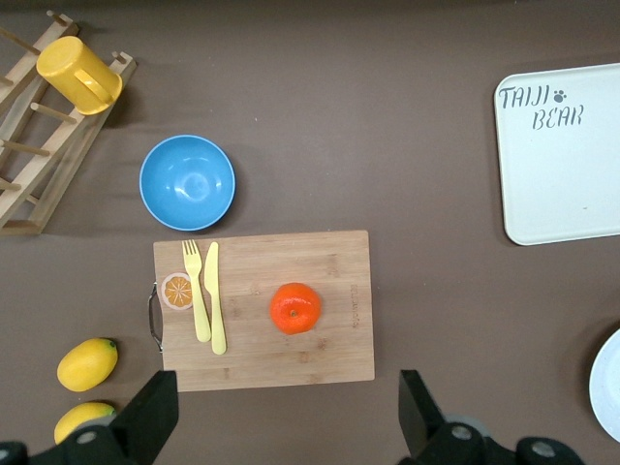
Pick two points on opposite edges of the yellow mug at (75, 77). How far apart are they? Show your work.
Physical span ≈ 6.5 cm
Opposite edges: (61, 93), (97, 56)
Apparent span = √((97 - 61)² + (93 - 56)²) = 52 px
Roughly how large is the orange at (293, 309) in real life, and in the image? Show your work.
Physical span ≈ 7.1 cm
Opposite edges: (270, 309), (321, 309)
Apparent span = 321 - 270 = 51 px
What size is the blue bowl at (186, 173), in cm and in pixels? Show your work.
Physical span ≈ 13.4 cm
Opposite edges: (187, 135), (187, 230)
Apparent span = 230 - 135 = 95 px
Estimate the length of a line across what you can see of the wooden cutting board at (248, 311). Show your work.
Physical span ≈ 32.0 cm
Opposite edges: (163, 316), (371, 305)
Apparent span = √((371 - 163)² + (316 - 305)²) = 208 px
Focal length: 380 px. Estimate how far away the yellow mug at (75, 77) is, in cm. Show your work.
Distance from the camera = focal length · physical span / apparent span = 380 · 6.5 / 52 = 47.5 cm
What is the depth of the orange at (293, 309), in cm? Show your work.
Distance from the camera = focal length · physical span / apparent span = 380 · 7.1 / 51 = 52.9 cm
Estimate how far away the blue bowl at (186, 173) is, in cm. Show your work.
Distance from the camera = focal length · physical span / apparent span = 380 · 13.4 / 95 = 53.6 cm
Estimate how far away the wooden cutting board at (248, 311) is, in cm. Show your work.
Distance from the camera = focal length · physical span / apparent span = 380 · 32.0 / 208 = 58.5 cm
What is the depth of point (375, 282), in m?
0.590
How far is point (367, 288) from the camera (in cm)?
57.9
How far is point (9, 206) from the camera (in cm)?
48.6
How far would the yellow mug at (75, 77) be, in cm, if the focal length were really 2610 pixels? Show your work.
Distance from the camera = focal length · physical span / apparent span = 2610 · 6.5 / 52 = 326.2 cm
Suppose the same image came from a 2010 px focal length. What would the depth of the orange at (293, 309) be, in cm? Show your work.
Distance from the camera = focal length · physical span / apparent span = 2010 · 7.1 / 51 = 279.8 cm
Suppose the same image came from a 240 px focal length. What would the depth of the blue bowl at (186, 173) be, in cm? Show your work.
Distance from the camera = focal length · physical span / apparent span = 240 · 13.4 / 95 = 33.9 cm
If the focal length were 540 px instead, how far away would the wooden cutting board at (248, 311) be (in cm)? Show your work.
Distance from the camera = focal length · physical span / apparent span = 540 · 32.0 / 208 = 83.1 cm
